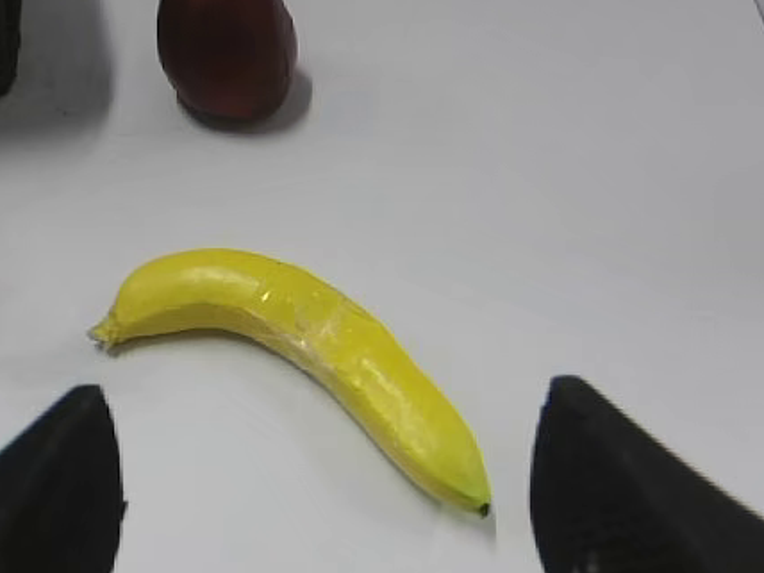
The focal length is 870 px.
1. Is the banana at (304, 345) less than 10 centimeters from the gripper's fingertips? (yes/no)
No.
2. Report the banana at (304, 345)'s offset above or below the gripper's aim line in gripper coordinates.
10.5 centimeters down.
